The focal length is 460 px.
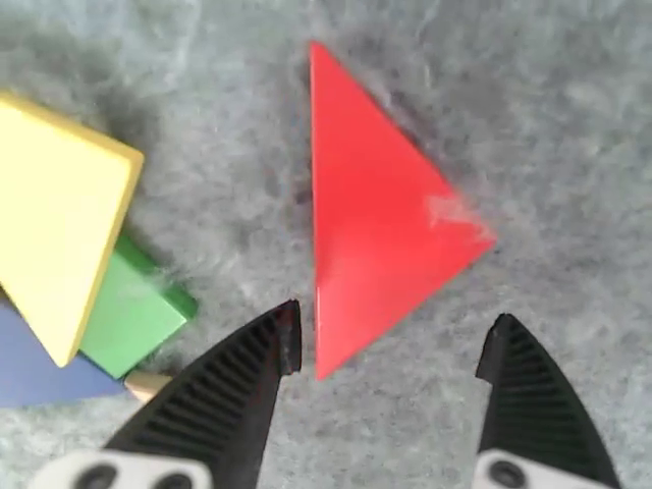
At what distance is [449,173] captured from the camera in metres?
0.124

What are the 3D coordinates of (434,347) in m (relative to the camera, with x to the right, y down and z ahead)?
(0.031, 0.033, 0.146)

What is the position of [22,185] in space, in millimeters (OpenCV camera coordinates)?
(-77, -15, 113)

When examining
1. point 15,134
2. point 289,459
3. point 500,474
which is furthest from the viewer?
point 289,459

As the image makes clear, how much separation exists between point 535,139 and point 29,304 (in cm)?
14.3

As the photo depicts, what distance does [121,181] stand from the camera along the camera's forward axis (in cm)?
11.2

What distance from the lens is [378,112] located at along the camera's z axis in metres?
0.115

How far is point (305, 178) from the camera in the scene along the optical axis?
4.96 inches

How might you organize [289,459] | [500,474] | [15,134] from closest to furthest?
[500,474] < [15,134] < [289,459]

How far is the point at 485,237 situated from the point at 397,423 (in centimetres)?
7.2

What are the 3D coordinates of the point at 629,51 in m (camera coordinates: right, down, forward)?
(0.071, -0.047, 0.111)

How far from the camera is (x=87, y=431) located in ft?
0.541

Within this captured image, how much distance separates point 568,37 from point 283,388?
0.130 m

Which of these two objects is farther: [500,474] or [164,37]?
[164,37]

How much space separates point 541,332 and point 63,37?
0.156m

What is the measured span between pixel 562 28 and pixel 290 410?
0.137m

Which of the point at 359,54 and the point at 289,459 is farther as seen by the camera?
the point at 289,459

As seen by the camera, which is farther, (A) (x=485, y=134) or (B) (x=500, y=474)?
(A) (x=485, y=134)

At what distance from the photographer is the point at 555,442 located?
3.20 inches

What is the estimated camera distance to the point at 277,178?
126mm

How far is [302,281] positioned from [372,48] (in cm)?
6.7

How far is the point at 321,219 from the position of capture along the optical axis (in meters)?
0.123

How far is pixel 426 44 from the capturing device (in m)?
0.112
